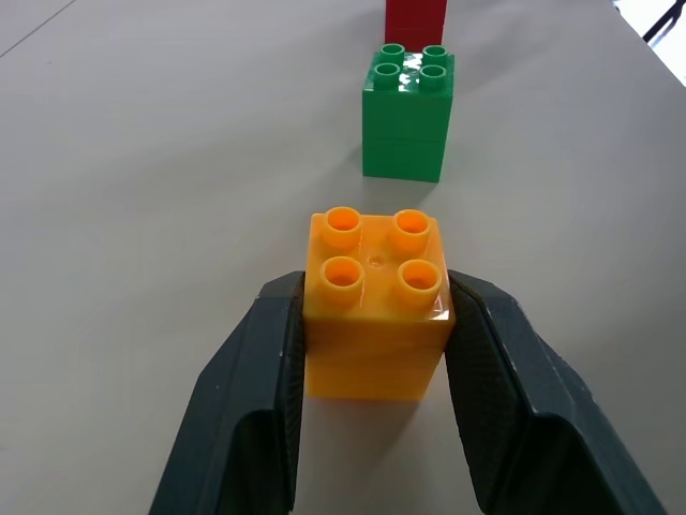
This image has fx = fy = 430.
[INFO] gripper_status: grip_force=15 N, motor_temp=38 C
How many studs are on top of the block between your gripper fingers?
Four studs
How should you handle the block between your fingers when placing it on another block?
Keep it level, line it up with the studs below, and press down gently.
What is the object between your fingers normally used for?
Building toy structures
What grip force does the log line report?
15 N
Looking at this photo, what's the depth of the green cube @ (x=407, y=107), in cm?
15.1cm.
